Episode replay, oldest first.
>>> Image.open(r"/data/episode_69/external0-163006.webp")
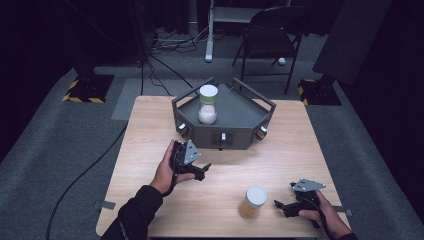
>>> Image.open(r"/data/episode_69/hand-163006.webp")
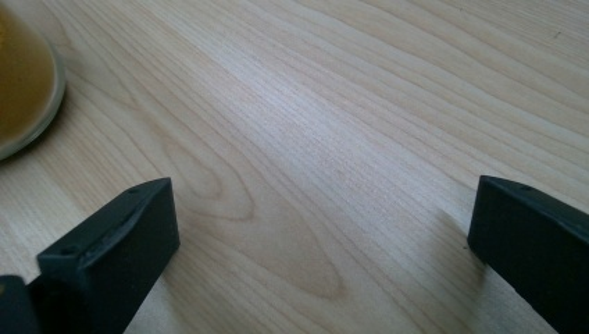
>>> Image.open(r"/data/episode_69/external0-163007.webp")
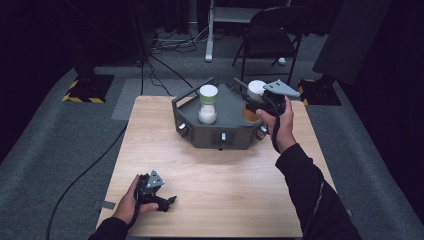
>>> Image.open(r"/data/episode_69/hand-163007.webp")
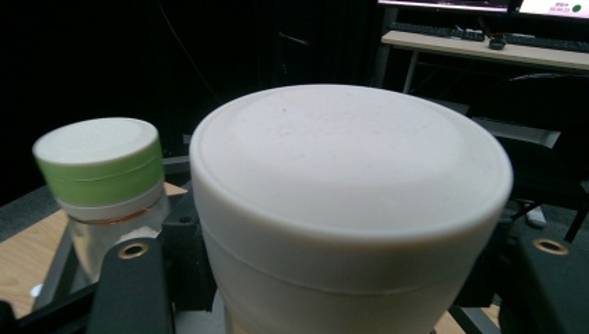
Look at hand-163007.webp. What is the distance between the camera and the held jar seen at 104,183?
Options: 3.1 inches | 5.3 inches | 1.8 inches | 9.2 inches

5.3 inches

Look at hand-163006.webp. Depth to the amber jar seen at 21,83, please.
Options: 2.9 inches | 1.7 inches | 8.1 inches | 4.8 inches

4.8 inches

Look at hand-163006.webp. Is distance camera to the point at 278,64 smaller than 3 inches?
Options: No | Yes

No

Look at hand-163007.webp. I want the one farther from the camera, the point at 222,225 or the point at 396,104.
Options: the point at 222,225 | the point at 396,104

the point at 396,104

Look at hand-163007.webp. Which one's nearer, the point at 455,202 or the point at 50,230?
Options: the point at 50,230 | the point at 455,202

the point at 455,202

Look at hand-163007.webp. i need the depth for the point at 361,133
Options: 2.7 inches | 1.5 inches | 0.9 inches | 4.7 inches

2.7 inches

